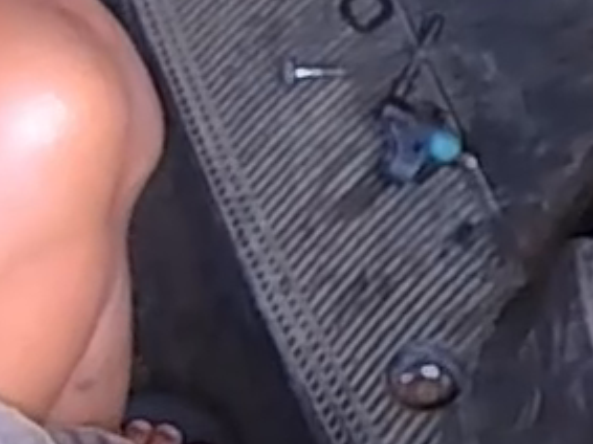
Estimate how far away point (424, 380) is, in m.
0.539
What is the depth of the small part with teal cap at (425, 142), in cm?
58.8
